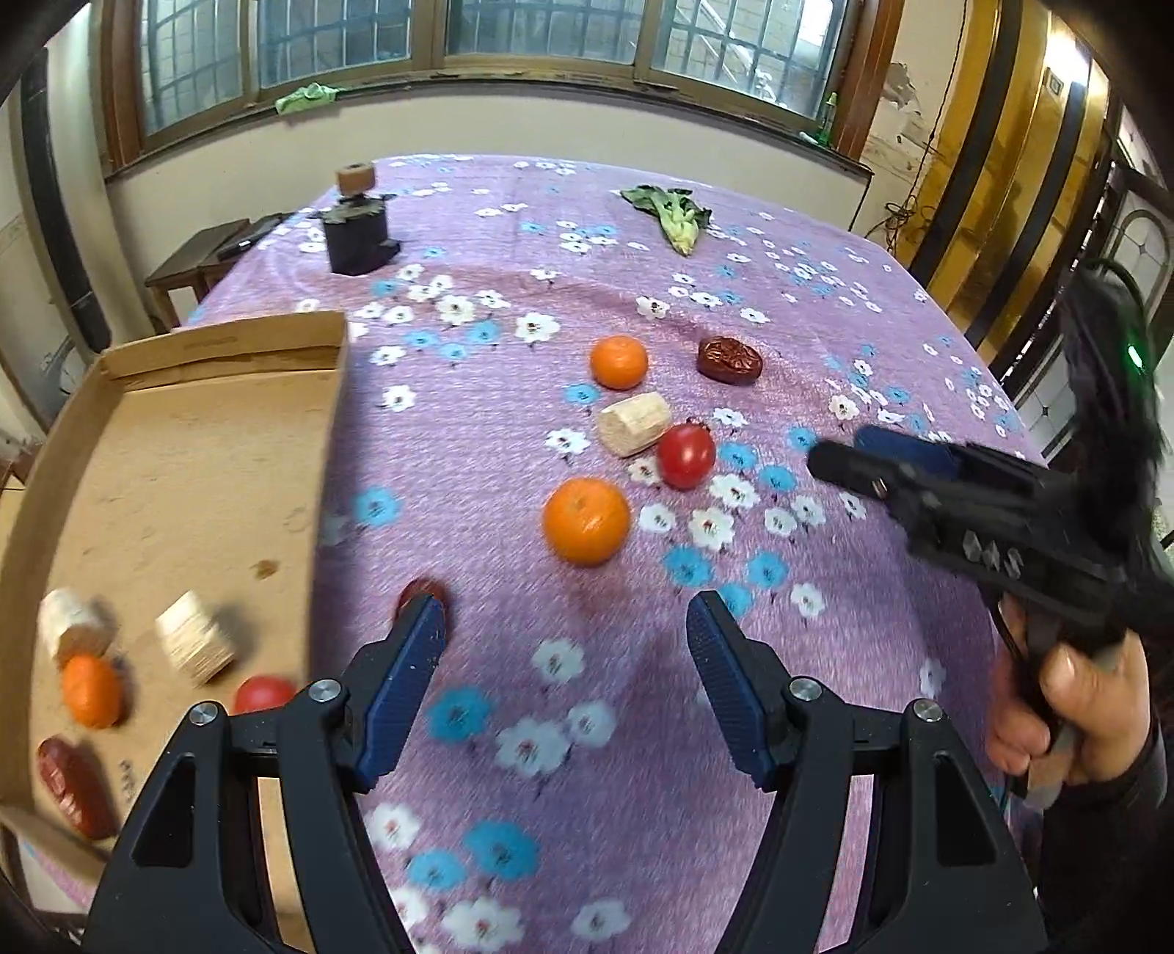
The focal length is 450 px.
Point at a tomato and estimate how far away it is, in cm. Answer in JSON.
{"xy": [687, 456], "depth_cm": 20.8}
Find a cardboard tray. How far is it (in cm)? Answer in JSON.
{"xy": [219, 441], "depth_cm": 19.7}
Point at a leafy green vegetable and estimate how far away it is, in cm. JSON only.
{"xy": [672, 213], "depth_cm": 41.6}
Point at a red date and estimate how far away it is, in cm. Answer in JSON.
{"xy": [729, 360], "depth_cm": 26.3}
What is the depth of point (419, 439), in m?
0.224
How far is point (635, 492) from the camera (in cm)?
21.7
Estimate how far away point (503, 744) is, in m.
0.144
